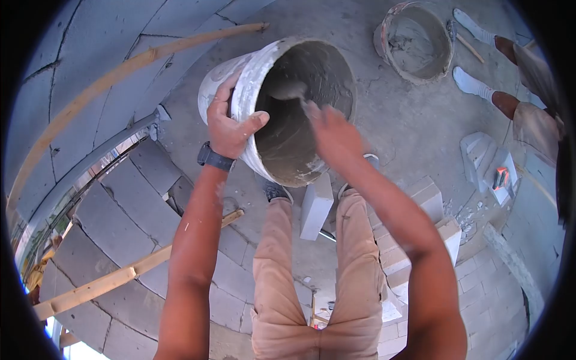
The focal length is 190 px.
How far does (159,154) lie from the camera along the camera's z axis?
789 millimetres

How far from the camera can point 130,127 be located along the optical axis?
553 millimetres

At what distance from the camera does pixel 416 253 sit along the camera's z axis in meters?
0.246

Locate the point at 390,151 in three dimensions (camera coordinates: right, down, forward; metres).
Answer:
(0.461, -0.141, 0.731)

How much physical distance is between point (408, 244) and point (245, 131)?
12.96 inches

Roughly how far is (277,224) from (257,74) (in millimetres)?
597

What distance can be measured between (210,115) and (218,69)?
0.250 meters

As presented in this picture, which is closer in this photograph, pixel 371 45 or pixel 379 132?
pixel 371 45

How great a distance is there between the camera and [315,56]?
1.201 feet

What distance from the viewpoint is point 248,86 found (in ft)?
0.809

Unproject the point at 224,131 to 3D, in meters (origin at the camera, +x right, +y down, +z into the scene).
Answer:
(-0.095, -0.077, 0.259)

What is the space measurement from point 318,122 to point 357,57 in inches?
17.22

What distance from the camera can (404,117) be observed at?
63.0cm

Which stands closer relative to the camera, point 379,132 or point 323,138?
point 323,138

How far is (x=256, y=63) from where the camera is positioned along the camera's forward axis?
24.1cm

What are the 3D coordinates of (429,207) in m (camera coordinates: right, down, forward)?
(0.687, 0.119, 0.699)

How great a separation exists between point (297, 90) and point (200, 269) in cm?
41.1

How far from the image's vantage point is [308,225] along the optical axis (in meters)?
0.742

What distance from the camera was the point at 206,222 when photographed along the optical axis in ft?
0.922

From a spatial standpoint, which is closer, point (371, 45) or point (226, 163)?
point (226, 163)

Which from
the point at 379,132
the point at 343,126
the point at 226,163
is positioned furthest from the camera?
the point at 379,132

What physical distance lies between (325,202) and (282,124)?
0.323 meters

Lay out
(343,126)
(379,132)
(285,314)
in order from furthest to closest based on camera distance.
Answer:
(379,132)
(285,314)
(343,126)
